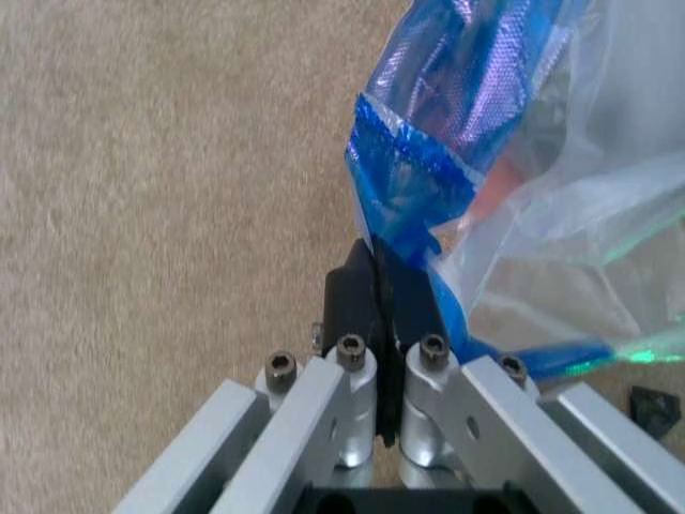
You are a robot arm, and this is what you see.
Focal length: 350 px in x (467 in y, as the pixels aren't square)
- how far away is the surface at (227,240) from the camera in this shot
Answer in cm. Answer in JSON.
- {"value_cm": 37.5}
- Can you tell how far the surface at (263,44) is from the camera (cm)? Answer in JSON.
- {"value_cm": 38.5}
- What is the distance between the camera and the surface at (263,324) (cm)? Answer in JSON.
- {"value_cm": 37.7}
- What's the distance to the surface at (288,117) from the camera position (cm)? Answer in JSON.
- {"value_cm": 38.6}
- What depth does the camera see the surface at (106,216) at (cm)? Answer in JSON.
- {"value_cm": 36.3}
